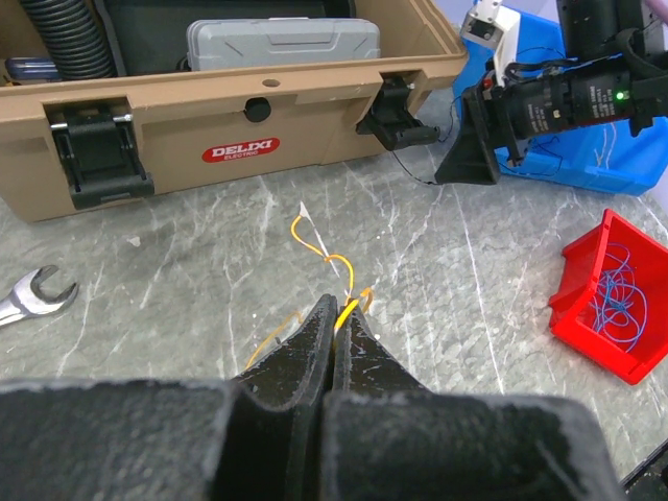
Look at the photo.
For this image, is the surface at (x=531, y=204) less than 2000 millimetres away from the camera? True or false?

True

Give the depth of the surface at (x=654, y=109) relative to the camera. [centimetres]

Around 34.8 centimetres

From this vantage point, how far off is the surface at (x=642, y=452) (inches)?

Around 19.7 inches

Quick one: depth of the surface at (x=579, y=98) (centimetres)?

Around 39.1 centimetres

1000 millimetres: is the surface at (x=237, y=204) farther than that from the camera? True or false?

False

